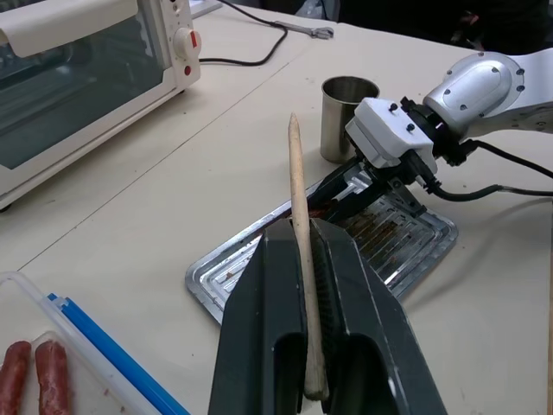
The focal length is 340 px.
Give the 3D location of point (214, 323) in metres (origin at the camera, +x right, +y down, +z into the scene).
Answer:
(-0.049, 0.095, 0.281)

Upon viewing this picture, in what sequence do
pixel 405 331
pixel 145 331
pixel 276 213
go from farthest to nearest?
pixel 276 213
pixel 145 331
pixel 405 331

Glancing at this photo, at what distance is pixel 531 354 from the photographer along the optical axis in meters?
0.258

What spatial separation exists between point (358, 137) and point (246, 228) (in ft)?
0.451

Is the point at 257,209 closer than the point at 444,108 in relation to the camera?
No

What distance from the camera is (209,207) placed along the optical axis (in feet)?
1.223

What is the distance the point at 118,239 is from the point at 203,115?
0.235 m

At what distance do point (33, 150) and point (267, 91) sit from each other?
33.3cm

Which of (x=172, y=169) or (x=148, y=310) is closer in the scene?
(x=148, y=310)

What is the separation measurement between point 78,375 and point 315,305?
25.9cm

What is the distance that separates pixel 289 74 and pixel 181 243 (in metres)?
0.375

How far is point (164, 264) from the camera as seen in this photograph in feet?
1.059

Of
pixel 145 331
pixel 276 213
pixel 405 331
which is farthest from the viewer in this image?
pixel 276 213

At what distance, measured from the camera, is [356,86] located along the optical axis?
40.7cm

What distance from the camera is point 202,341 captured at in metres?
0.270

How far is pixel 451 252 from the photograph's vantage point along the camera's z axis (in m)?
0.320

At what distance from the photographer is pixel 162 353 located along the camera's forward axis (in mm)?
265

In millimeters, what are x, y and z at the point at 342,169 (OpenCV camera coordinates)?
(65, -37, 322)

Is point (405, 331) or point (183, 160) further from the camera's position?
point (183, 160)

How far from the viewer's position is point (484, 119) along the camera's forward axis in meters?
0.275

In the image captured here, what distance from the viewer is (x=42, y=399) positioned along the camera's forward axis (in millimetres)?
234

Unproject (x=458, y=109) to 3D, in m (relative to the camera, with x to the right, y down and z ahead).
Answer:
(0.152, -0.082, 0.277)

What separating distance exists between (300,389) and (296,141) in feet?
0.320
